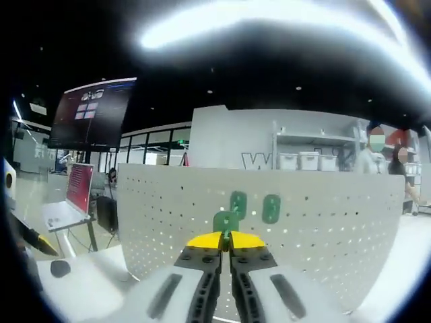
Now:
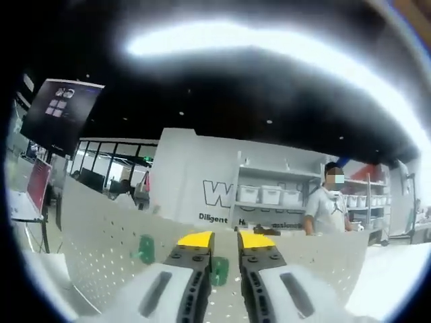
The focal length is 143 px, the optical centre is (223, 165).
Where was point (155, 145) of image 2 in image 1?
[188, 126]
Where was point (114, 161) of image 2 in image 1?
[147, 151]
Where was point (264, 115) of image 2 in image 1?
[292, 82]
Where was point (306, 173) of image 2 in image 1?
[341, 137]
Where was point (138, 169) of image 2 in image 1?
[174, 154]
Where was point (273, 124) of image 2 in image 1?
[302, 90]
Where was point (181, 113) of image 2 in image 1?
[209, 91]
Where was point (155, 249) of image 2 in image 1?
[247, 200]
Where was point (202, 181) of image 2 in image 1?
[240, 154]
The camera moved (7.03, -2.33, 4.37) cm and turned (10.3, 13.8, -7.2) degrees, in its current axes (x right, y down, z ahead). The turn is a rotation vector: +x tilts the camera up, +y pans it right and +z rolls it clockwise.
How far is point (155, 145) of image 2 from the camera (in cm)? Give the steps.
In image 1: (188, 126)
Lens distortion: too large to triangulate
Estimated depth ≈ 356.0 cm
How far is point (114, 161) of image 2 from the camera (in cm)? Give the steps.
In image 1: (147, 151)
Lens distortion: too large to triangulate
Estimated depth ≈ 365.2 cm
